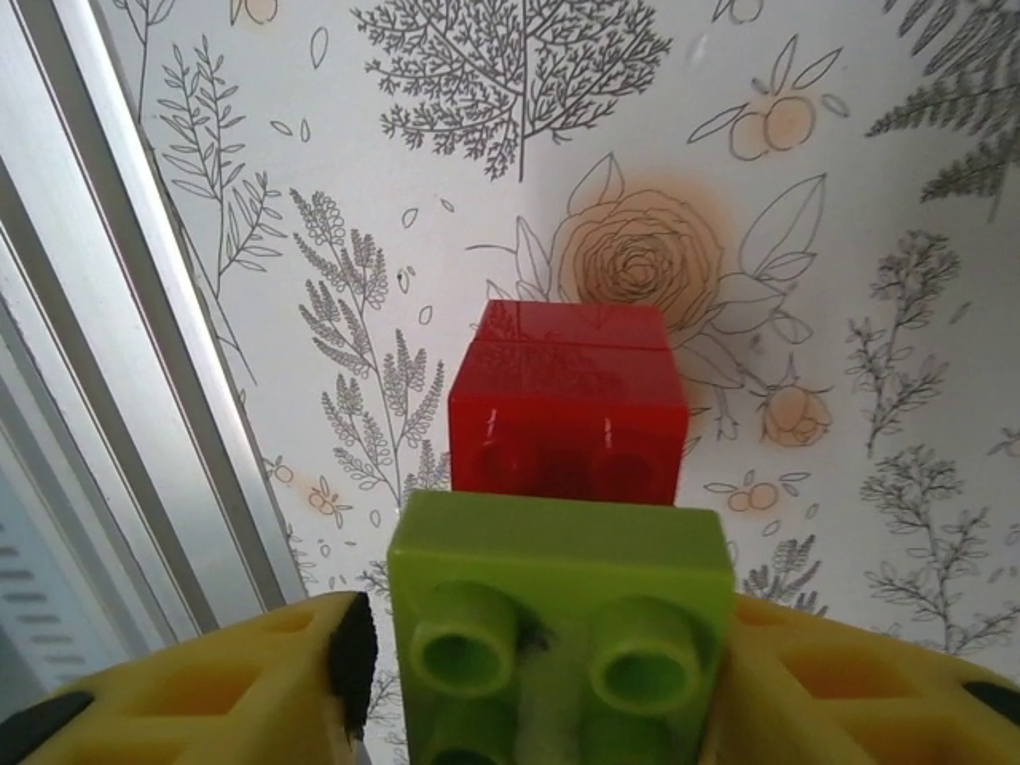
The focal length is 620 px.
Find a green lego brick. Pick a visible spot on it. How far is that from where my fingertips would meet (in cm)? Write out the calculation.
Where the fingertips would meet: at (522, 619), depth ≈ 9.3 cm
Green lego brick: at (561, 625), depth ≈ 7.3 cm
Forward = object depth - fingertip depth = 7.3 - 9.3 = -2.0 cm
Right of the fingertips ≈ 0.4 cm
Down from the fingertips ≈ -0.7 cm
Total distance = sqrt(forward^2 + right^2 + down^2) = sqrt((-2.0)^2 + 0.4^2 + (-0.7)^2) = 2.2 cm
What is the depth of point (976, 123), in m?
0.13
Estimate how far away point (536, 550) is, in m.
0.07
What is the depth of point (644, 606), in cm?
6.9
